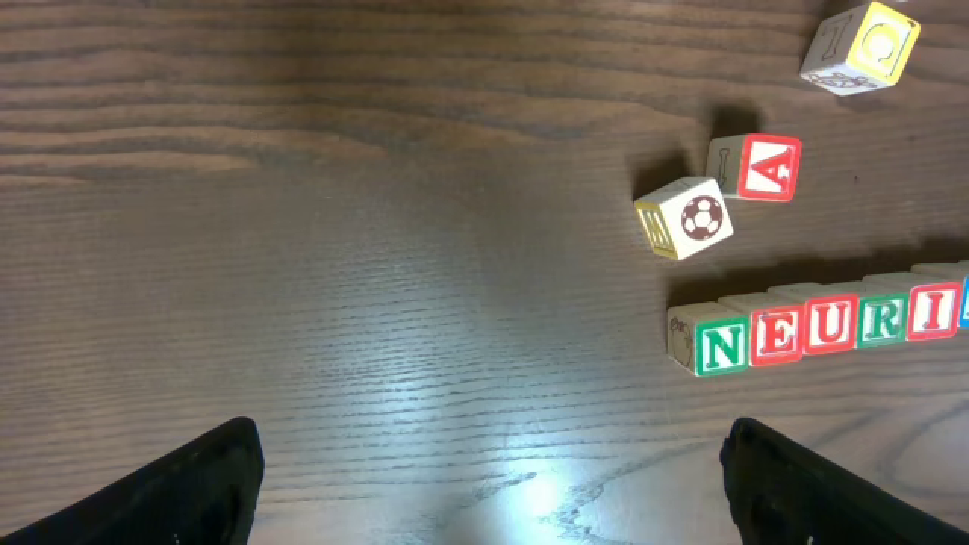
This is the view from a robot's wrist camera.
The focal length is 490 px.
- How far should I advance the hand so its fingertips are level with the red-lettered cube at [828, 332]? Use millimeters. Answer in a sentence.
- The along-axis distance from the fingertips to the red-lettered cube at [828, 332] works out to 140 mm.
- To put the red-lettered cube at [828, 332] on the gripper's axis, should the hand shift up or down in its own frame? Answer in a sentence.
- In the gripper's own frame, pointing straight at the red-lettered cube at [828, 332] requires the gripper to move down.
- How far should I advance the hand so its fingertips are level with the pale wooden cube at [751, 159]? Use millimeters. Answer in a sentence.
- The along-axis distance from the fingertips to the pale wooden cube at [751, 159] works out to 160 mm.
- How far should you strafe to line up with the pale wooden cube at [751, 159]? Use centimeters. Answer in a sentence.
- The left/right gap between the gripper fingers and the pale wooden cube at [751, 159] measures 12.5 cm right.
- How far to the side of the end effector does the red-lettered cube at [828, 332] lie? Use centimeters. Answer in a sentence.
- For the fingers to line up with the red-lettered cube at [828, 332], the hand should shift 17.5 cm right.
